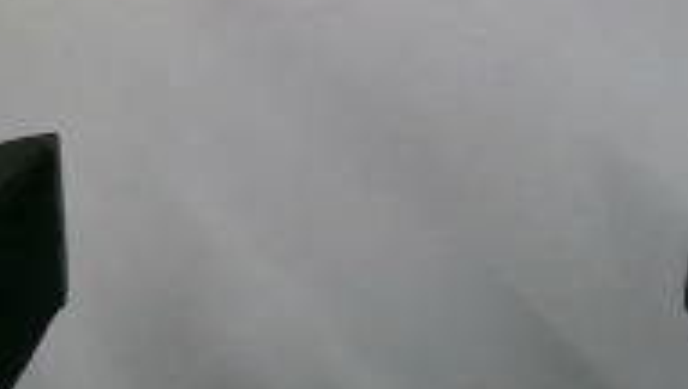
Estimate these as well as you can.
- Measured from the camera, is the spot at pixel (45, 149) farther than the spot at pixel (311, 246)?
A: No
B: Yes
- A
- how far away is the spot at pixel (365, 142) from the camera in this shot
A: 27.8 cm
B: 14.3 cm
- B
- What's the straight distance from the spot at pixel (264, 246) over to the spot at pixel (311, 246)? Report lengths in cm.
- 0.8 cm.
- If you stretched a string from the spot at pixel (365, 142) straight to the spot at pixel (617, 81), how long would it be?
A: 4.9 cm
B: 9.1 cm
- A
- What's the distance to the spot at pixel (617, 81) from the camera position?
A: 14.8 cm
B: 40.8 cm
C: 24.6 cm
D: 67.7 cm
- A
- The spot at pixel (585, 264) is how far from the spot at pixel (549, 171)? Report lengths in cm.
- 1.8 cm.
- what depth is the spot at pixel (585, 264) at
A: 13.0 cm
B: 20.3 cm
- A
